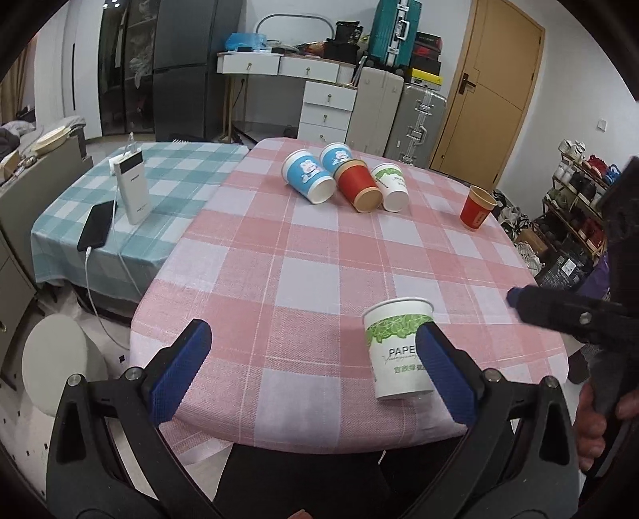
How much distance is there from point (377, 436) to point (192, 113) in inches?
95.47

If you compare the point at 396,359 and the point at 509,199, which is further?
the point at 509,199

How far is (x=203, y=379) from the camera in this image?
0.209 metres

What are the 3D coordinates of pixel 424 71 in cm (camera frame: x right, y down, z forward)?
(97.6, -161.8, 155.4)

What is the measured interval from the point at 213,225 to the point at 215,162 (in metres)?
0.528

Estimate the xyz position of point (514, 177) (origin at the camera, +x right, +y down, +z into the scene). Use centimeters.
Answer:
(280.9, -108.2, 246.2)

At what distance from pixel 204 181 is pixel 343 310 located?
604mm

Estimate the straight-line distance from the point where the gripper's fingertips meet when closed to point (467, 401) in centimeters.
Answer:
8.9

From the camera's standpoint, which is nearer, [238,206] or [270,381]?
[270,381]

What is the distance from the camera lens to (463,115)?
7.034 ft

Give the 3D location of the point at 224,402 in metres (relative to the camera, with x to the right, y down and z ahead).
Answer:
(-0.087, 0.144, 0.196)

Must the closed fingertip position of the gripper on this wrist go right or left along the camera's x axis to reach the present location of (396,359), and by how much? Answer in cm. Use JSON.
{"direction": "right", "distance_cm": 8.1}

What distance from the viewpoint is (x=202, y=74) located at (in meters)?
1.510

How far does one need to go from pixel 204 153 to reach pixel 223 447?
3.080 feet

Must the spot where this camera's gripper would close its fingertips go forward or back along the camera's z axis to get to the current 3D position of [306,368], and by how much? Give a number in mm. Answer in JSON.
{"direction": "forward", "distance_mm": 111}

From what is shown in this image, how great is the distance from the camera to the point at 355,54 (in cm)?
156.6

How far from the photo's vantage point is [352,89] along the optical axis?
1.763m

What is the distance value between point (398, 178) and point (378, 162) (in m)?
0.298

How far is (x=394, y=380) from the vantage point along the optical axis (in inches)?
8.04

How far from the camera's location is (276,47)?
162.9 cm

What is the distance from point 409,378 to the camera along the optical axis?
19.9 cm

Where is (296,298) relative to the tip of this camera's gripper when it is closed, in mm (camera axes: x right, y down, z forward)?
(-22, 21, 177)

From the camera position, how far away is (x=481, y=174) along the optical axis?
2.601 metres

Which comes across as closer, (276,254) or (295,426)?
(295,426)

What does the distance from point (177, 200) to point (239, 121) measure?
228.7 cm

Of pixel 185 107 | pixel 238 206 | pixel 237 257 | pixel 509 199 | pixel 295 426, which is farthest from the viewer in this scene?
pixel 509 199

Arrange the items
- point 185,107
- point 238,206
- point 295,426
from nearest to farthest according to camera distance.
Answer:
point 295,426
point 238,206
point 185,107
